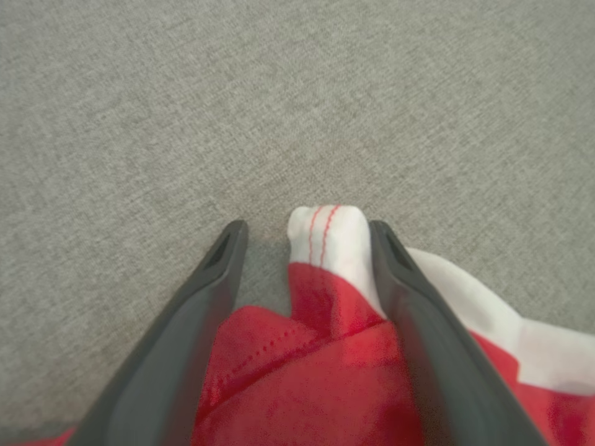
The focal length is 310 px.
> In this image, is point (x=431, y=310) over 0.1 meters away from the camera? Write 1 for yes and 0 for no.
0
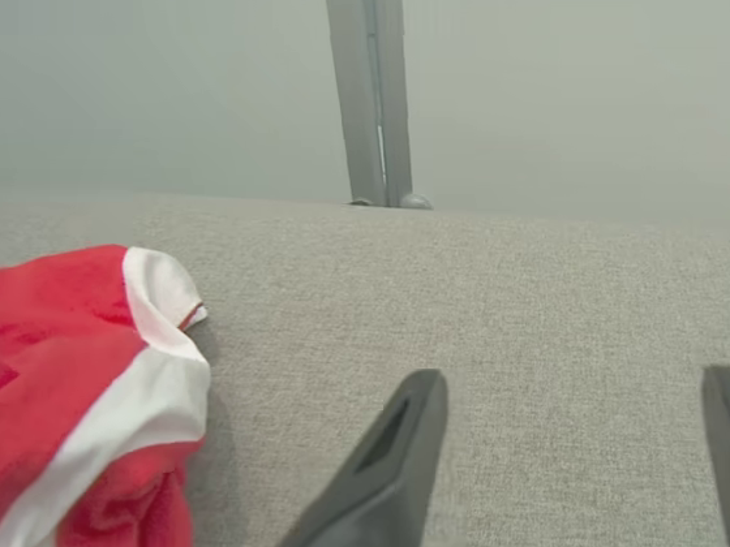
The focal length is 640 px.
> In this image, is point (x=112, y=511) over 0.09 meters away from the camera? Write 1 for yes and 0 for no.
1
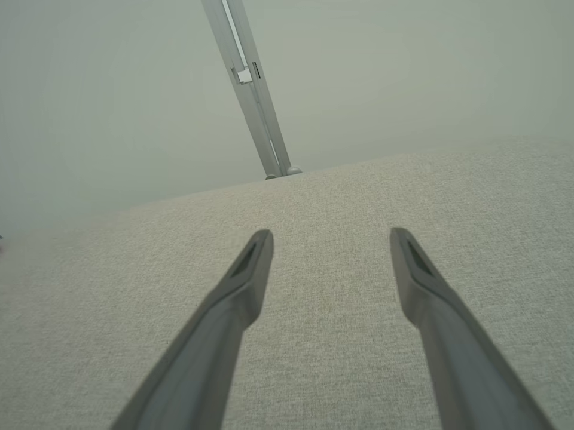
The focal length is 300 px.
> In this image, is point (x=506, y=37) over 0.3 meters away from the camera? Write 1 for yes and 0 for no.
1
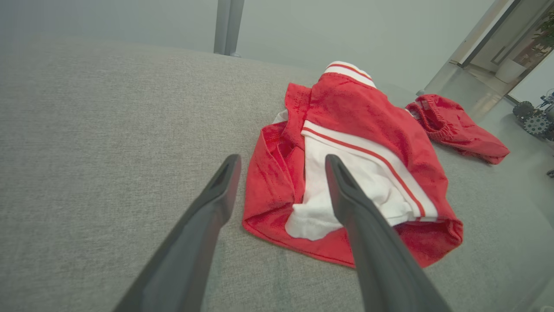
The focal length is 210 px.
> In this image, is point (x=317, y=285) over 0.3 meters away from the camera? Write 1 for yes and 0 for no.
0
